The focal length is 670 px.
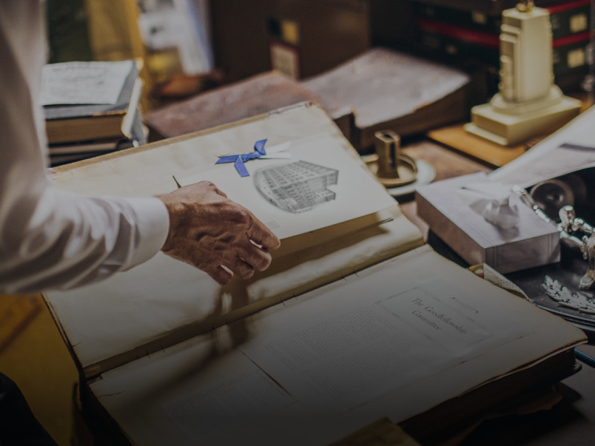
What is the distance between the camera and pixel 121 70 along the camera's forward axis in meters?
1.29

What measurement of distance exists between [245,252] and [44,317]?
196 centimetres

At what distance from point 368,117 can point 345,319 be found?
784mm

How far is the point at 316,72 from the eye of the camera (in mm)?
2404

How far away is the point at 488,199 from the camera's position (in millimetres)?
989

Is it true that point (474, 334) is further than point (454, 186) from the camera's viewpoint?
No

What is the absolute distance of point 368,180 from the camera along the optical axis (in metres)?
0.95

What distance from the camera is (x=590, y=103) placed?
143cm

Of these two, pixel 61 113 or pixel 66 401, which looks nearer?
pixel 61 113

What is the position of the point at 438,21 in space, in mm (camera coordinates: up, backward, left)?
(526, -1762, -369)

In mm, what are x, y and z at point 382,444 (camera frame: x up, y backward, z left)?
(-196, -586, -75)

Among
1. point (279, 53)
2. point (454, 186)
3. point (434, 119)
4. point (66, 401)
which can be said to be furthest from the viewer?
point (279, 53)

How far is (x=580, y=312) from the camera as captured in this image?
0.83 metres

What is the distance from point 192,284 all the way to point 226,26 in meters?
2.46

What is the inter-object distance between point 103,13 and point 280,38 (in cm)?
89

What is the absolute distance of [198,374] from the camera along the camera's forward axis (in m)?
0.71

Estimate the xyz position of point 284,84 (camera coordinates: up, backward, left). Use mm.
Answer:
(325, -1583, 30)

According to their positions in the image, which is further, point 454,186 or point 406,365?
point 454,186

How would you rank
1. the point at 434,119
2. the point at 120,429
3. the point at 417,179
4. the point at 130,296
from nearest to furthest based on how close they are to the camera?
the point at 120,429 < the point at 130,296 < the point at 417,179 < the point at 434,119

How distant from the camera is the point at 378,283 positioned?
2.73 feet

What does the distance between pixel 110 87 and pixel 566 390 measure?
2.96 feet

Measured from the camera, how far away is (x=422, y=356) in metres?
0.69

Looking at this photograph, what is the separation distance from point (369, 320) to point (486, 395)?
0.51 ft
